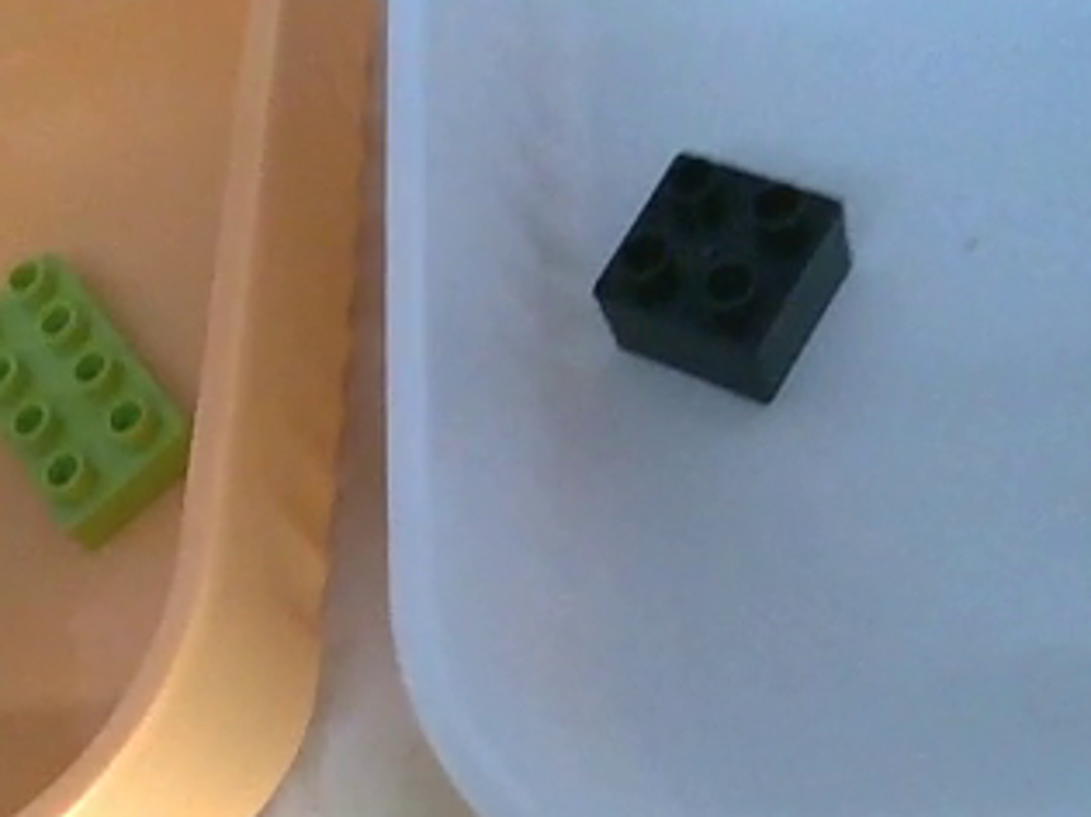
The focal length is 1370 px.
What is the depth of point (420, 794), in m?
0.23
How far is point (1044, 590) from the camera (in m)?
0.21
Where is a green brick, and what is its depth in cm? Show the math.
Location: (64, 382)
Edge pixels: (12, 443), (134, 347)
Size in the image = √((134 − 12)² + (443 − 347)²) = 155 px
Real size ≈ 3.1 cm
Distance from the camera = focal length × real size / size in the image = 1370 × 3.1 / 155 = 27.4 cm
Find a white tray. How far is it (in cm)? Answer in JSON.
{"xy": [1009, 642], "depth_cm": 20.6}
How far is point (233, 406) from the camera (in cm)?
19.1
